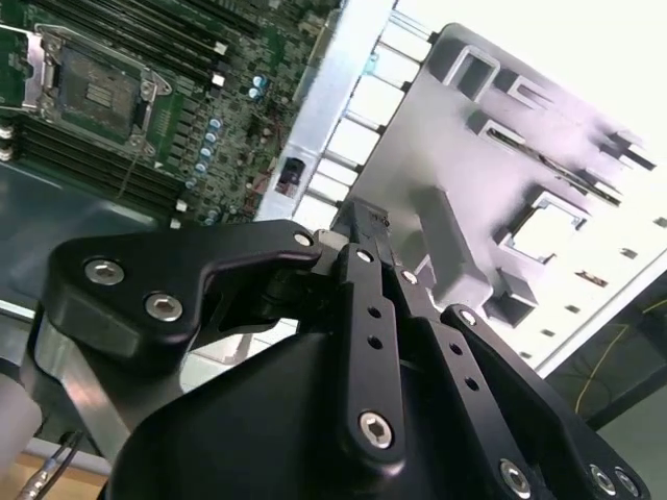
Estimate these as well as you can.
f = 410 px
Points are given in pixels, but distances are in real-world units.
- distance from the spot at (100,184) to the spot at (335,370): 14.3 inches
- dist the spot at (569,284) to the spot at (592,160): 5.5 inches
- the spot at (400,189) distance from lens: 14.7 inches
